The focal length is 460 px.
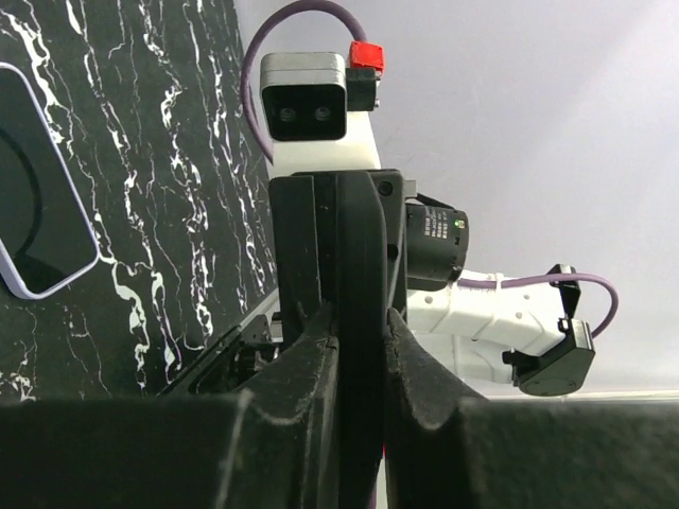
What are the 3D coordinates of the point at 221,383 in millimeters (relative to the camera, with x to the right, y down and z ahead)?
(-138, 151, 546)

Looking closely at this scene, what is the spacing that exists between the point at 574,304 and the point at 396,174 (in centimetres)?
29.8

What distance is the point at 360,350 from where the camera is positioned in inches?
4.24

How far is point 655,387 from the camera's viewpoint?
29.63 inches

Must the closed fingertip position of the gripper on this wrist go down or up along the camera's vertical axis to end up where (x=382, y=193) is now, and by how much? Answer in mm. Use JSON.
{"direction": "up", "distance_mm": 50}

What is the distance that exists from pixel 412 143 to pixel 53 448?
735 millimetres

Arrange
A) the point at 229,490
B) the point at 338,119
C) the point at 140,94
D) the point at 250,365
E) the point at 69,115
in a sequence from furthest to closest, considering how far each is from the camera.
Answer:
1. the point at 250,365
2. the point at 140,94
3. the point at 69,115
4. the point at 338,119
5. the point at 229,490

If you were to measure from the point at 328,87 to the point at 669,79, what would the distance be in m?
0.633

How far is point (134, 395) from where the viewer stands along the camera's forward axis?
41.8 cm

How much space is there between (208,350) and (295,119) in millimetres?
375

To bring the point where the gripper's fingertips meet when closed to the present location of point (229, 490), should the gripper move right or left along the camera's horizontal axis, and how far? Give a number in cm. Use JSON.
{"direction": "left", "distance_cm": 1.6}

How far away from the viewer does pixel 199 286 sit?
1.764 feet

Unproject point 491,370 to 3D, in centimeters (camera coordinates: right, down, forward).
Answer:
(16.0, 12.2, 46.9)

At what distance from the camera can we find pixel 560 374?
0.428 meters

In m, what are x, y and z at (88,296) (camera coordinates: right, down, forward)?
(-0.201, 0.034, 0.381)

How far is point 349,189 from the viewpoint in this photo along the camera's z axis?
0.370ft

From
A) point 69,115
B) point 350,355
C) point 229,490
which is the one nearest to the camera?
point 229,490

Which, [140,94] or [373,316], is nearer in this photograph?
[373,316]

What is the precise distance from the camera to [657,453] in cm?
3.0

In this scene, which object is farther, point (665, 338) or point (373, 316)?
point (665, 338)

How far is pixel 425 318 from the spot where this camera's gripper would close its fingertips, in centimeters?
25.9

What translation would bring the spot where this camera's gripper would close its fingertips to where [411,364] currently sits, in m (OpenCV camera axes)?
(0.007, 0.003, -0.057)

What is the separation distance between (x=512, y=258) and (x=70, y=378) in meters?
0.633

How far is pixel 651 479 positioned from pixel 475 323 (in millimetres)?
389

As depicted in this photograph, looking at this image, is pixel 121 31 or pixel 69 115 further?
pixel 121 31

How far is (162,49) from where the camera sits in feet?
1.685

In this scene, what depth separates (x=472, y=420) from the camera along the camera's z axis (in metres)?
0.035
